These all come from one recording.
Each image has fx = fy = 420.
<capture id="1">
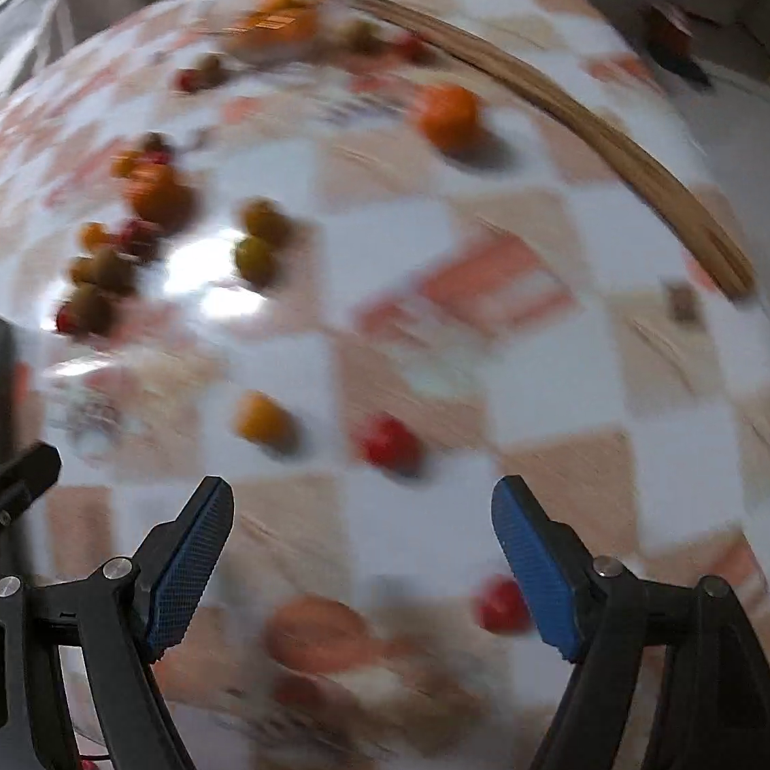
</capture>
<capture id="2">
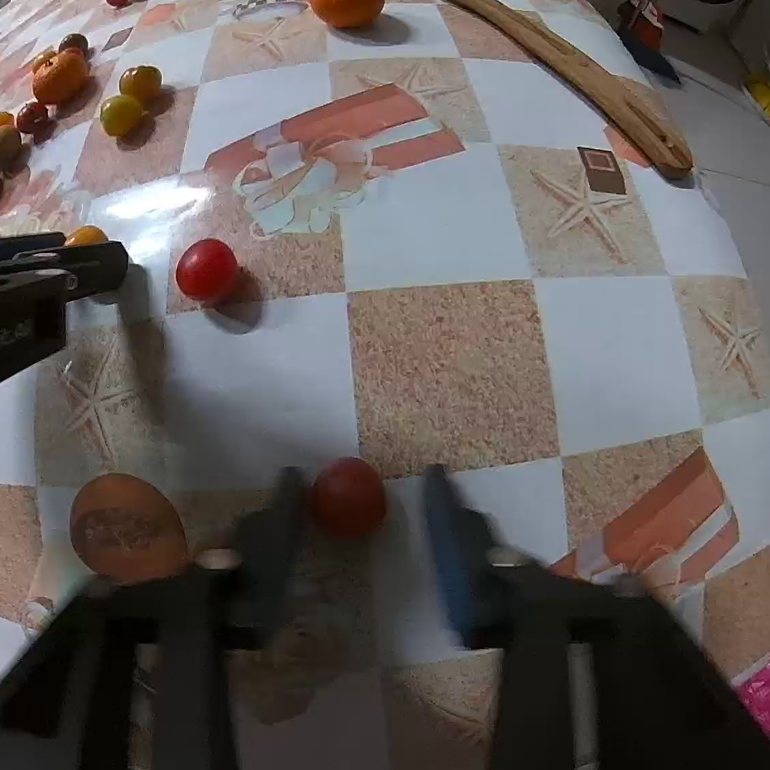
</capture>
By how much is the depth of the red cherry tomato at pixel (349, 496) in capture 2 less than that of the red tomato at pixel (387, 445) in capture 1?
5.1 cm
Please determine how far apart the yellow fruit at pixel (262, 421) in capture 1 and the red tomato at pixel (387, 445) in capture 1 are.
5.3 cm
